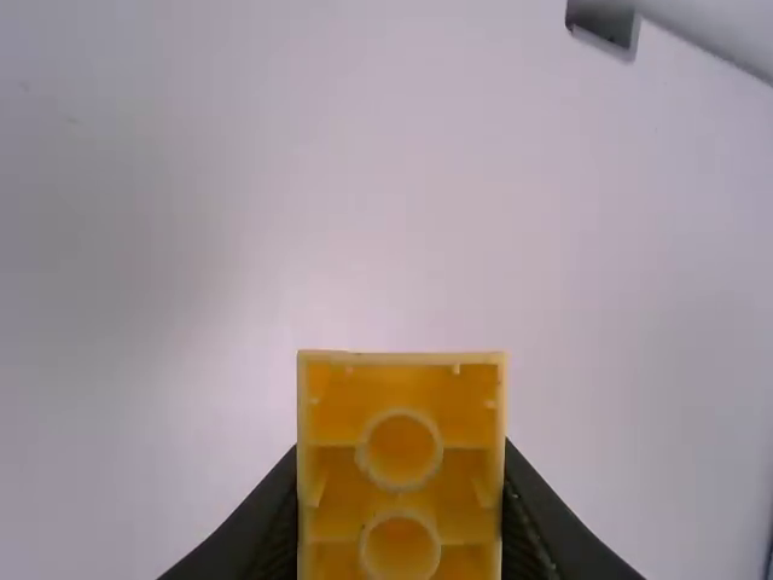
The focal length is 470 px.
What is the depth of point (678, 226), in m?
0.360
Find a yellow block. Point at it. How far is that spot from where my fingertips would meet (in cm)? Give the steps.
Where the fingertips would meet: at (399, 465), depth: about 9.5 cm
Yellow block: at (401, 477), depth: about 6.6 cm
Forward = object depth - fingertip depth = 6.6 - 9.5 = -2.9 cm
Right of the fingertips: about 0.0 cm
Down from the fingertips: about -0.9 cm
Total distance = sqrt(forward^2 + right^2 + down^2) = sqrt((-2.9)^2 + 0.0^2 + (-0.9)^2) = 3.0 cm
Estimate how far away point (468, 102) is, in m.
0.255
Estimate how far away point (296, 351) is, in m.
0.225
